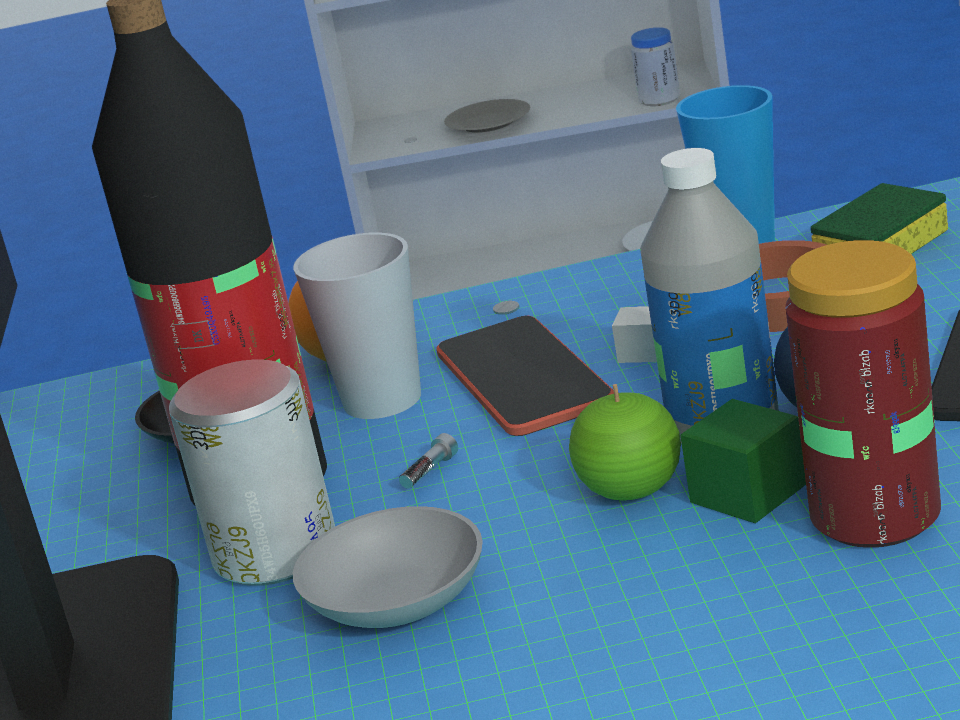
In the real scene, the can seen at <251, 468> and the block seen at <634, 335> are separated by 0.308m, point to point.
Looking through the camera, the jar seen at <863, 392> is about 0.944m away.
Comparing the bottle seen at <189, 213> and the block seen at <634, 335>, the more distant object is the block.
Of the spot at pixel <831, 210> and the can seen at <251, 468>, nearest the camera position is the can seen at <251, 468>.
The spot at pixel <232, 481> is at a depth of 1.032m.
